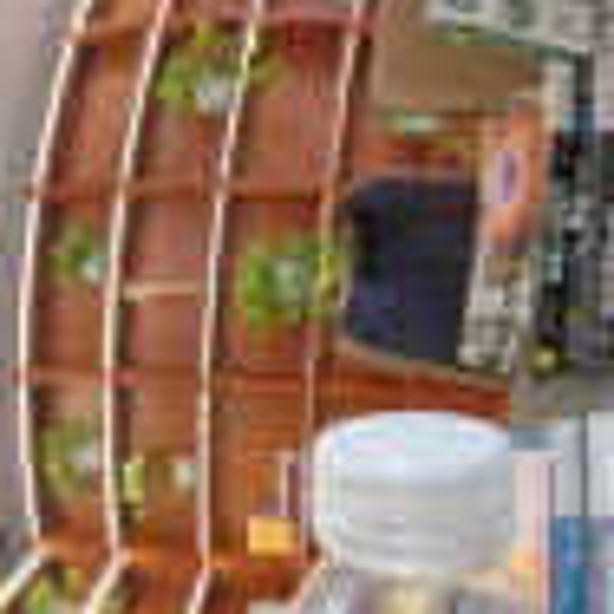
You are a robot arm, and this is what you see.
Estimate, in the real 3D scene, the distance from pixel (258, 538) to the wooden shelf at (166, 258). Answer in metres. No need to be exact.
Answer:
~1.3 meters
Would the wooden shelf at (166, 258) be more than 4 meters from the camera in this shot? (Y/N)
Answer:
N
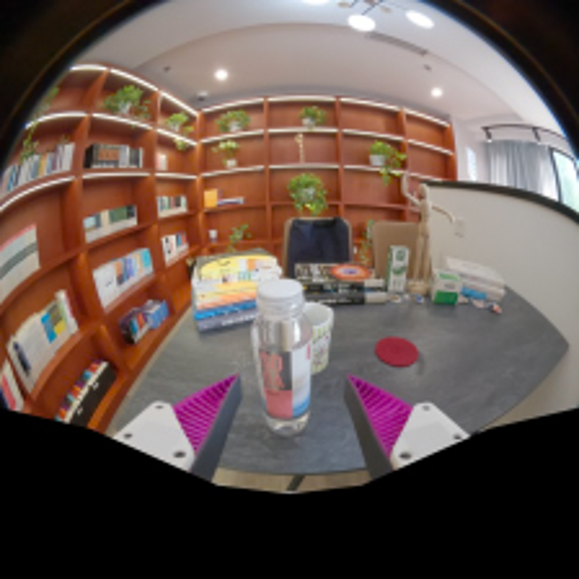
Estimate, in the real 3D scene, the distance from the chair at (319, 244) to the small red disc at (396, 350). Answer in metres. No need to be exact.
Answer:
~0.9 meters
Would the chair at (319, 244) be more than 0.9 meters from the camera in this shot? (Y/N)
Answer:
Y
